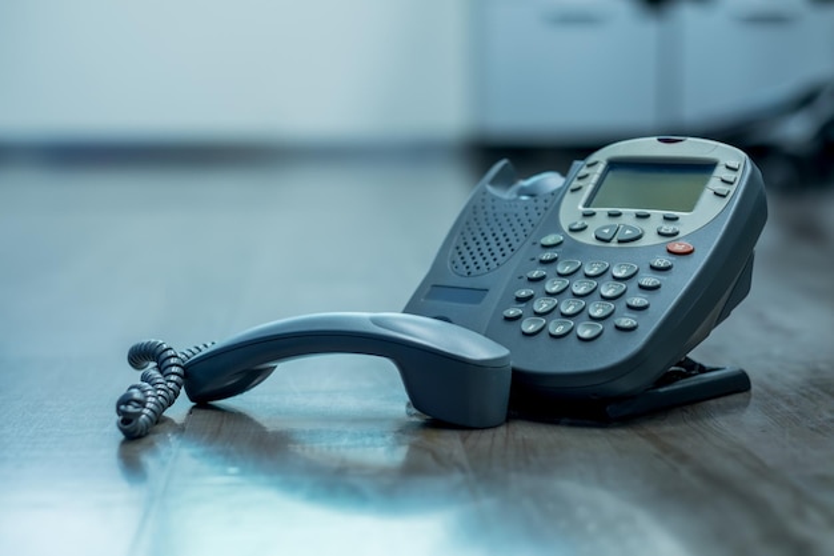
wondering how long the telephone at (x=532, y=298) is
Round it. Tell me briefly. It's about 41 cm long.
Straight-line distance, the telephone at (x=532, y=298) to the keypad at (x=585, y=295)? Round it. Tell me briefly. Estimated: 4 cm.
How far into the scene is the display bezel at (x=652, y=186), counting from the camera? Round it. Tell me briefly. About 123 cm.
